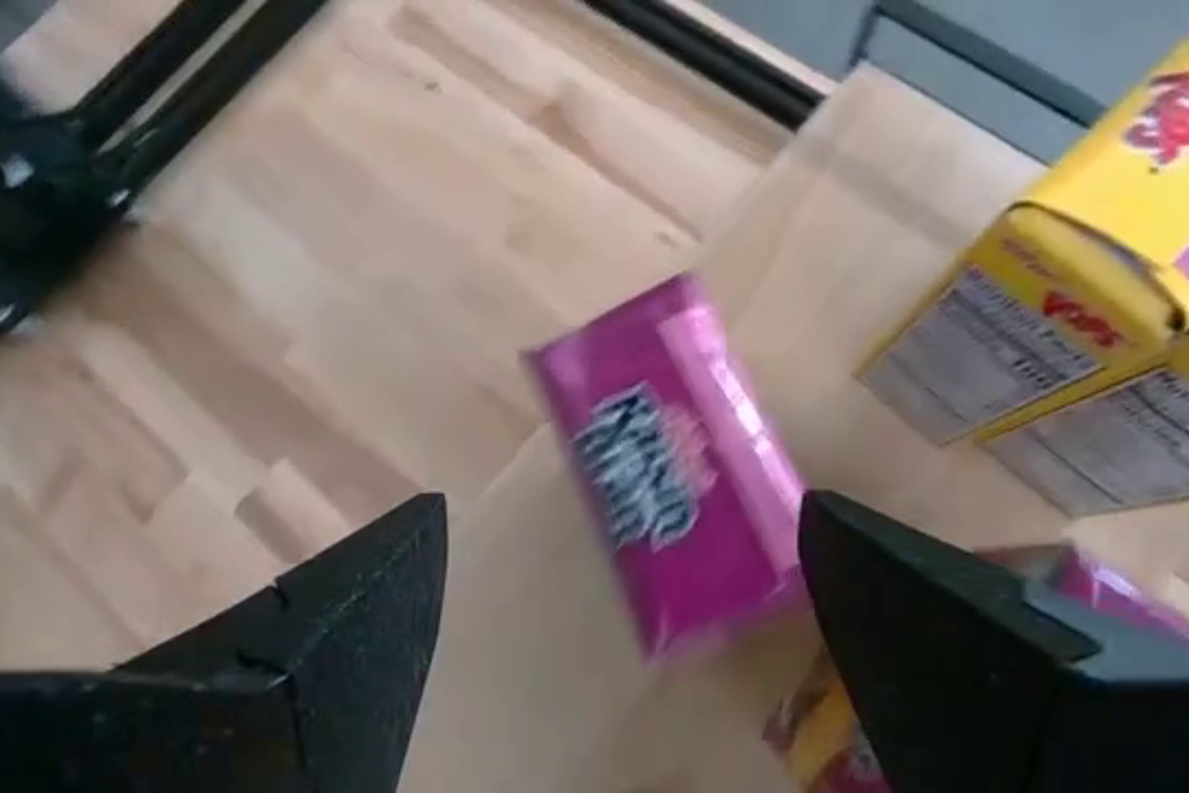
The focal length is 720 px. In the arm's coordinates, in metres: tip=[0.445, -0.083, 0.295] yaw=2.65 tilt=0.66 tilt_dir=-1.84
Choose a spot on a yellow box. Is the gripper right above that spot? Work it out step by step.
Yellow box: at (1095, 272)
Where the gripper would land: (672, 582)
Error right in the image ~ 0.088 m
Error up in the image ~ 0.049 m
Image right, in the arm's axes = (cos(yaw), sin(yaw)) = (cos(2.65), sin(2.65)) = (-0.882, 0.472)
Image up, in the arm's axes = (-sin(yaw), cos(yaw)) = (-0.472, -0.882)
Move = error right * image right + error up * image up = 0.088 * (-0.882, 0.472) + 0.049 * (-0.472, -0.882) = (-0.101, -0.002) m
New position = tip + move = (0.445, -0.083) + (-0.101, -0.002) = (0.344, -0.085) m
Length of the move = sqrt((-0.101)**2 + (-0.002)**2) = 0.101 m
Lined up (within 0.02 m)? 0.101 >= 0.02, so no
